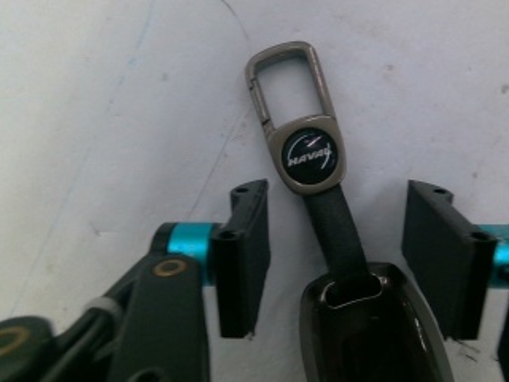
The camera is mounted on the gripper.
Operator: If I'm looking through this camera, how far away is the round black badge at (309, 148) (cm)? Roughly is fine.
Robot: 10 centimeters
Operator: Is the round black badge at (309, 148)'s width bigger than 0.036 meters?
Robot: No
